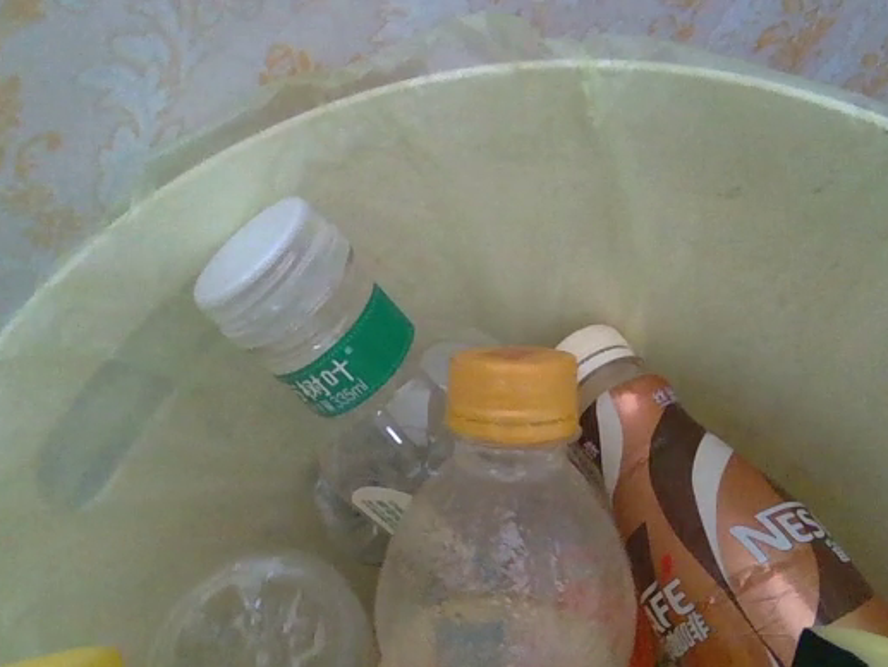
<question>To put the brown coffee bottle at (711, 552) on the opposite side of the green-labelled bottle at (310, 318) in the camera's view, should it be moved right or left?</question>
<answer>Left</answer>
<question>Sweeping across the image from its left edge, which of the brown coffee bottle at (711, 552) or the green-labelled bottle at (310, 318) would the gripper draw level with first?</question>
<answer>The green-labelled bottle</answer>
